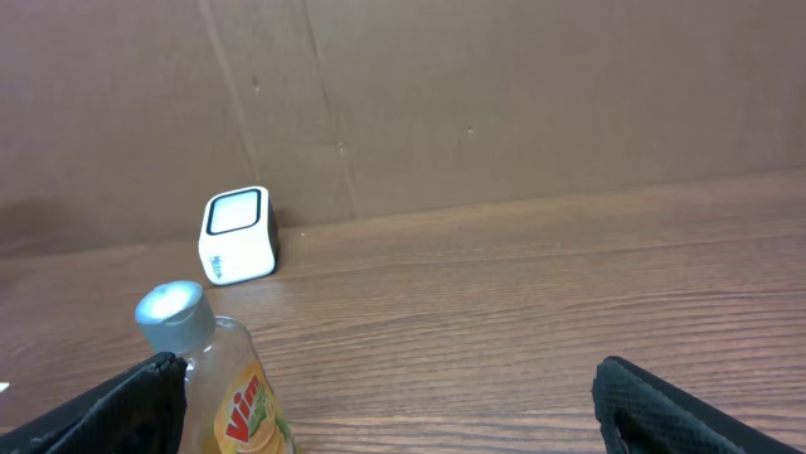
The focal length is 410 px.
For a straight-on approach to the small bottle, shift the end effector 0.085 m left and 0.110 m down.
For the fingertips to be even with the small bottle, the arm must advance 0.077 m.
